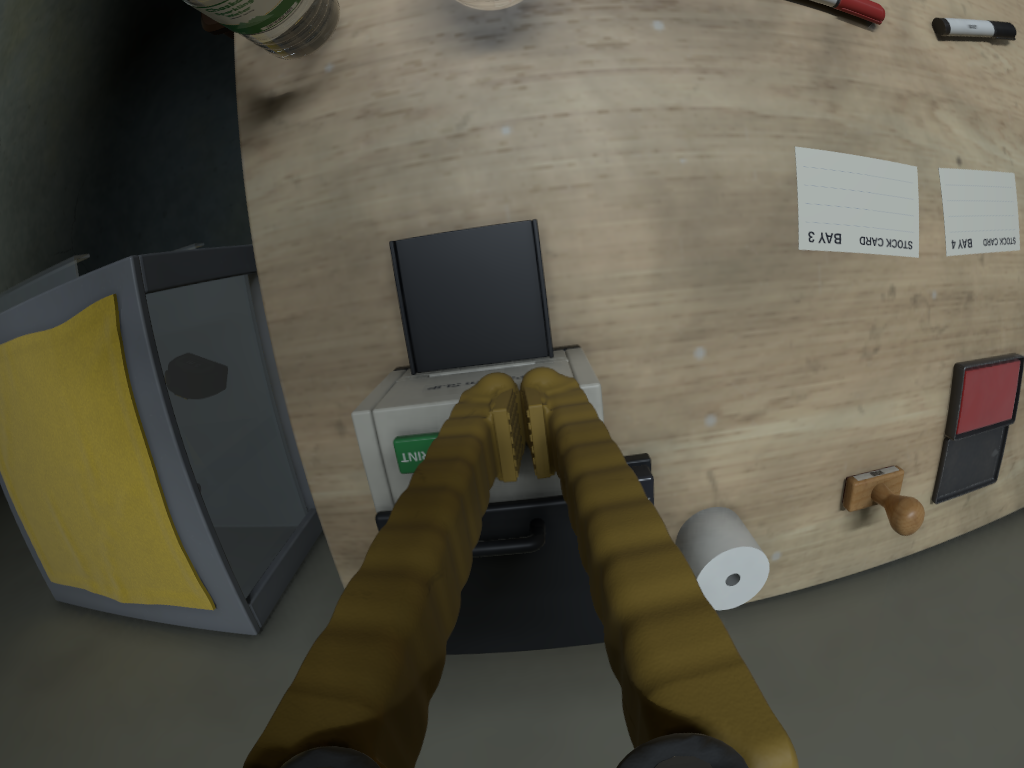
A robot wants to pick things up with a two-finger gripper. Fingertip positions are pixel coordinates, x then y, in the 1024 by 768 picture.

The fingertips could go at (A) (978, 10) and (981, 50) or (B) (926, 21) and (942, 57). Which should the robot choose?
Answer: A

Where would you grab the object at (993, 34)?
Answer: [[967, 13], [980, 48]]

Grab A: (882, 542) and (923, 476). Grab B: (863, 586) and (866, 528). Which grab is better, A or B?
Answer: A

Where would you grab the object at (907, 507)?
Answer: [[880, 544], [904, 466]]

